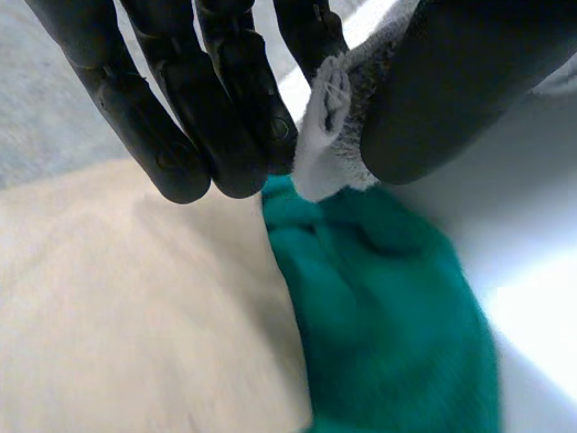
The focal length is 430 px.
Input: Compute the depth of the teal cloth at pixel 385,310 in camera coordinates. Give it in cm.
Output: 22.5 centimeters
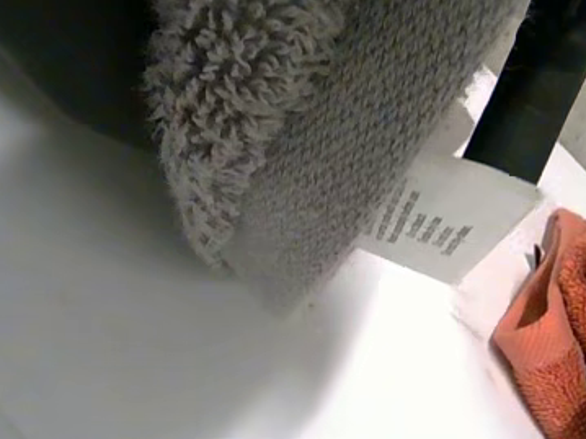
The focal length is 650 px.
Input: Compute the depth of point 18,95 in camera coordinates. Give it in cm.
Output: 16.8 centimeters
